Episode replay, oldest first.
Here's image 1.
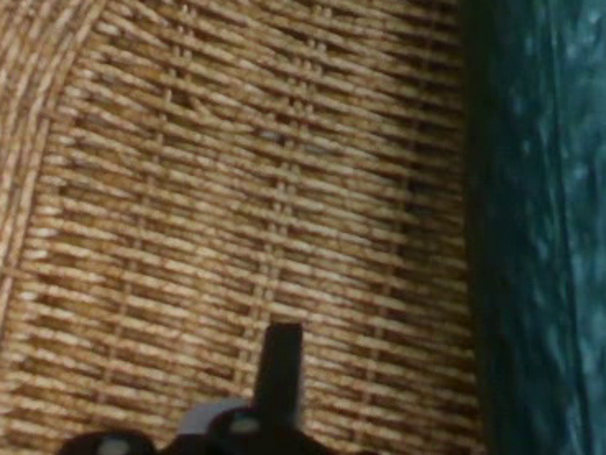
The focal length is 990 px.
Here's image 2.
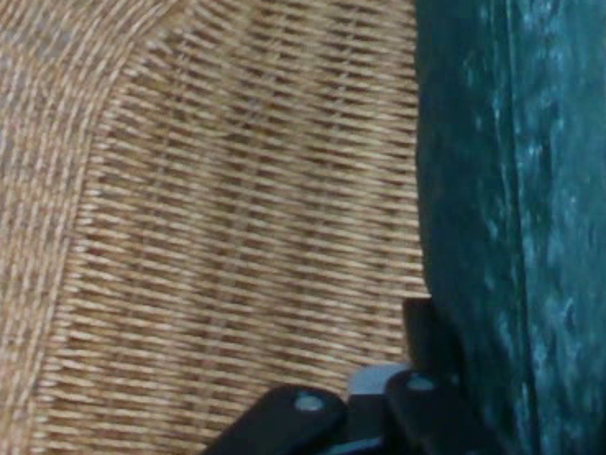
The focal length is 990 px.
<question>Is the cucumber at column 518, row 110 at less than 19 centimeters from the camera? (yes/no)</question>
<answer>yes</answer>
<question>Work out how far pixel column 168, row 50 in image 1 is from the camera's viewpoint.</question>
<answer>around 24.7 centimeters</answer>
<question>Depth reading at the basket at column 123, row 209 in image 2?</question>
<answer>around 36.7 centimeters</answer>
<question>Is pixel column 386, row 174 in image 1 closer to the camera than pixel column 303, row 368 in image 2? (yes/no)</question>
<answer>yes</answer>
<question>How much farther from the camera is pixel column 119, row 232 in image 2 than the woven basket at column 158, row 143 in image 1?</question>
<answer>12.6 centimeters</answer>
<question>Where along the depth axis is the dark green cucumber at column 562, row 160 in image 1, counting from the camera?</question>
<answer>around 19.4 centimeters</answer>
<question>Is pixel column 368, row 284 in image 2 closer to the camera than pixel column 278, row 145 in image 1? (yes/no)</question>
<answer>no</answer>
